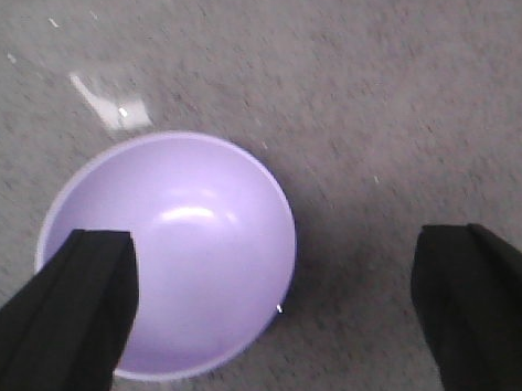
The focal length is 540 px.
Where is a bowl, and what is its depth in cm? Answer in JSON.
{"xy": [204, 212], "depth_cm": 34.4}
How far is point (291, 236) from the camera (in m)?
0.296
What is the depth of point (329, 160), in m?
0.388
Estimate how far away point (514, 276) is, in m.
0.092
